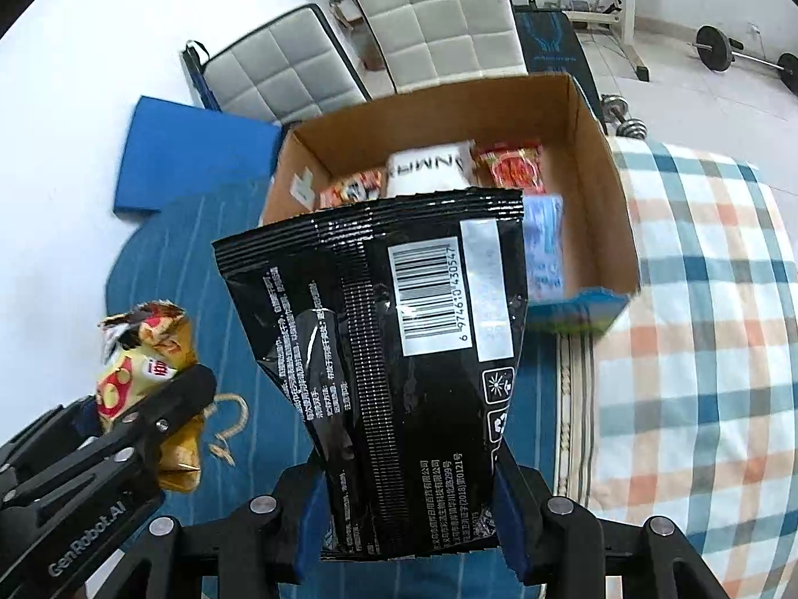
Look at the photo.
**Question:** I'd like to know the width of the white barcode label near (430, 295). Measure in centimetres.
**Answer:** 1.7 centimetres

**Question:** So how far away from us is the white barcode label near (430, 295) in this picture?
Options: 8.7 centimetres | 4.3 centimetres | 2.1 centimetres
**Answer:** 8.7 centimetres

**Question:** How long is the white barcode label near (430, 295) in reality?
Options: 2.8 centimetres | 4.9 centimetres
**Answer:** 2.8 centimetres

